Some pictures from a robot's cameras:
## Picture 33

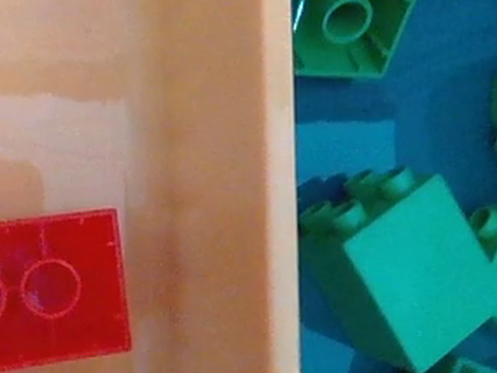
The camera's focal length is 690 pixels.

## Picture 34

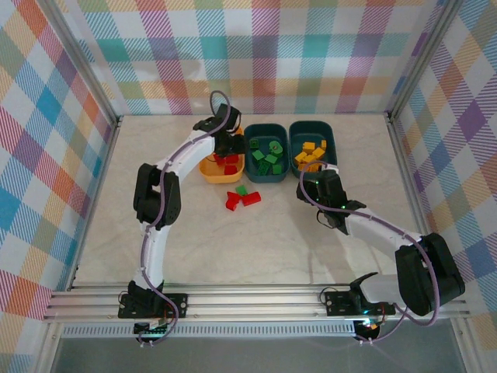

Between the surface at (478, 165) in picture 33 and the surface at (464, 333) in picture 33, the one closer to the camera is the surface at (464, 333) in picture 33.
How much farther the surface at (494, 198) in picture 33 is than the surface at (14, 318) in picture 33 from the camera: 7.7 cm.
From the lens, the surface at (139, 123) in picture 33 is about 18.1 cm away.
